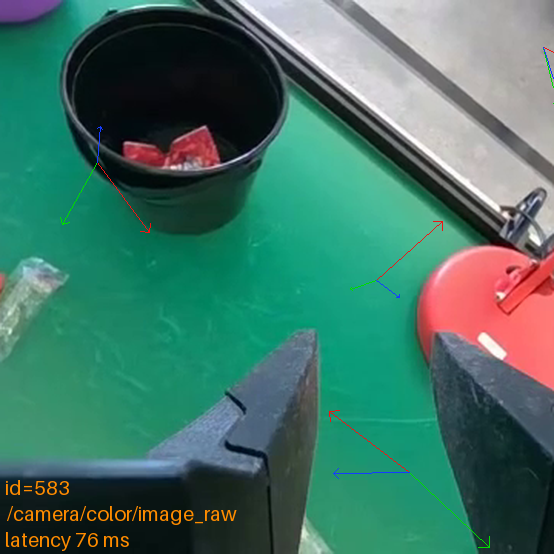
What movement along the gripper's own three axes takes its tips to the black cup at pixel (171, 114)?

0.159 m left, 0.032 m up and 0.361 m forward.

